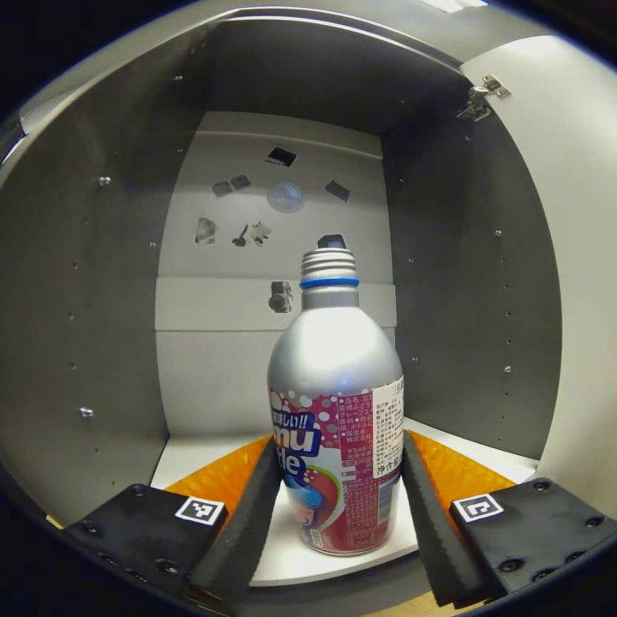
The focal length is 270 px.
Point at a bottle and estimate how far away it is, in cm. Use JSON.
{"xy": [333, 371], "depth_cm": 10.4}
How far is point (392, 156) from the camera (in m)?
0.437
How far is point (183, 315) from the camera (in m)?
0.311
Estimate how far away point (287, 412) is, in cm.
10.6
